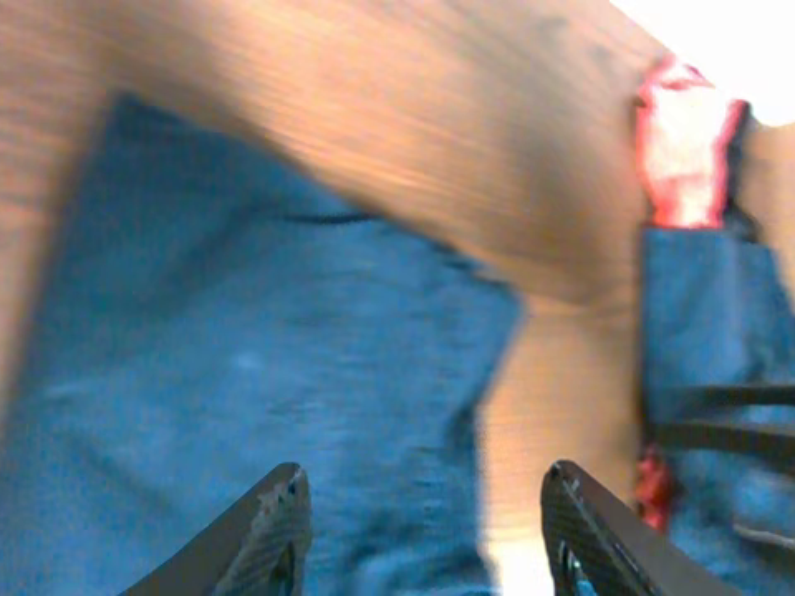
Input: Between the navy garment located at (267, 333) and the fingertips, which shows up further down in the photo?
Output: the fingertips
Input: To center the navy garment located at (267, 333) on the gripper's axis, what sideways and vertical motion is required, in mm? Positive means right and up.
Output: -87, -73
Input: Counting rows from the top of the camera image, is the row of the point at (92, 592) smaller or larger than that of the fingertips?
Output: larger
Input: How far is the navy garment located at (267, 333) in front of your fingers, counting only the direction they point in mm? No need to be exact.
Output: 182
